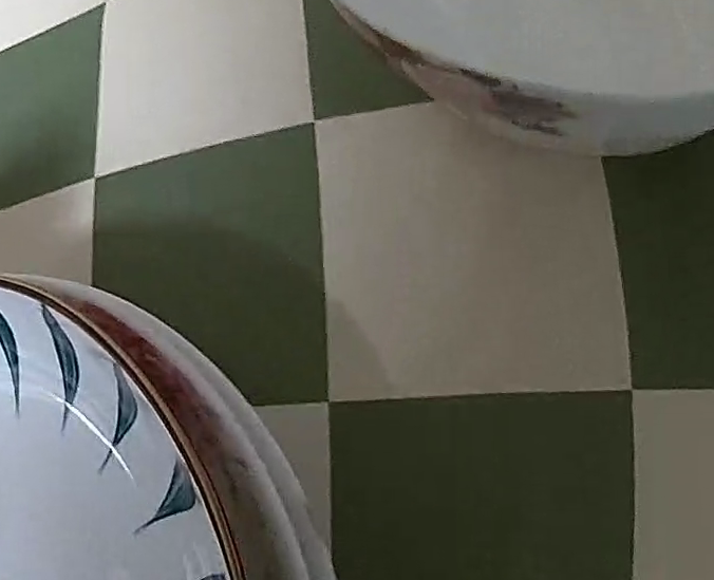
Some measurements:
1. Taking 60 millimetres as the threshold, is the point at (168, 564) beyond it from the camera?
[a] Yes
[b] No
[a]
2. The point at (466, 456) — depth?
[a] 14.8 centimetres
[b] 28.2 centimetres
[a]
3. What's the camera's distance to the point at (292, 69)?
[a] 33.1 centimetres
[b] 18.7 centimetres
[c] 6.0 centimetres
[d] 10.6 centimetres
[b]
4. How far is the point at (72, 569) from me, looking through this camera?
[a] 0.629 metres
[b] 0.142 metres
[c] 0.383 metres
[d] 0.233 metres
[b]
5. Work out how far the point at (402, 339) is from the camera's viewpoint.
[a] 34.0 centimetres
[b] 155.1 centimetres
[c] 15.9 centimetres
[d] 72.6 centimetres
[c]
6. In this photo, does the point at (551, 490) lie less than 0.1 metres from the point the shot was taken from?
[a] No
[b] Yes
[a]
